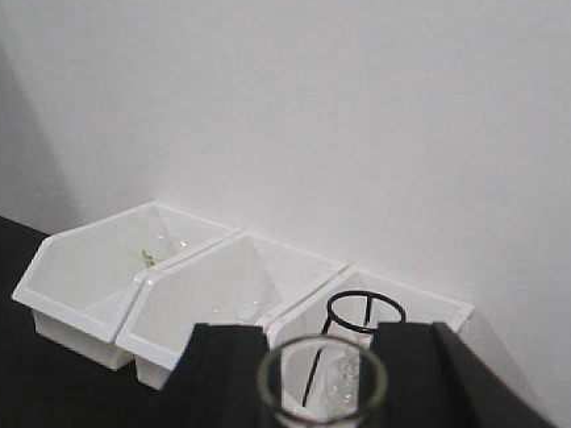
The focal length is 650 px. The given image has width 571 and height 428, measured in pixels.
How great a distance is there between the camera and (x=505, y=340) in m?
0.726

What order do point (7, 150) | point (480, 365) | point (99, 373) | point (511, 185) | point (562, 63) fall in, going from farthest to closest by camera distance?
1. point (7, 150)
2. point (99, 373)
3. point (511, 185)
4. point (562, 63)
5. point (480, 365)

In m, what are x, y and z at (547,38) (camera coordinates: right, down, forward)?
(0.257, -0.172, 0.624)

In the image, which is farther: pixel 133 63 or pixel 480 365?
pixel 133 63

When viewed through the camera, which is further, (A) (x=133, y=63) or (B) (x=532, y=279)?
(A) (x=133, y=63)

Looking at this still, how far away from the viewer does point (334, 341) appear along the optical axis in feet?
0.380

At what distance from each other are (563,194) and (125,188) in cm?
61.0

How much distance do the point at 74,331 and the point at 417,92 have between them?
0.471 meters

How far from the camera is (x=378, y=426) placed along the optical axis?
9.3cm

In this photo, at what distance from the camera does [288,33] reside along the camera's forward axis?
0.768 metres

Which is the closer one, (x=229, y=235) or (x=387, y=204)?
(x=387, y=204)

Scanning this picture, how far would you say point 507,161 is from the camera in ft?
2.213

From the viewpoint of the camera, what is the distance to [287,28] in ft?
2.516

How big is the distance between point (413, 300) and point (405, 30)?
12.11 inches

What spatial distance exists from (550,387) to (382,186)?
29.0cm

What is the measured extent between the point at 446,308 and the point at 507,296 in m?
0.068

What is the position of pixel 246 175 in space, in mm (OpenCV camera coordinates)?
(-51, -50, 853)

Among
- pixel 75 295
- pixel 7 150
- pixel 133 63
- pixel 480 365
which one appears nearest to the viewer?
pixel 480 365

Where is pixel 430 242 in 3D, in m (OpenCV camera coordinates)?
(0.168, 0.034, 0.743)

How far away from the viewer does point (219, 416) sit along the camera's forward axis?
0.093 metres

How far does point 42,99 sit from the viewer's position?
101.2 cm

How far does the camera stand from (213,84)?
33.18 inches

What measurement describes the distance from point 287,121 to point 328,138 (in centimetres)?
5.9
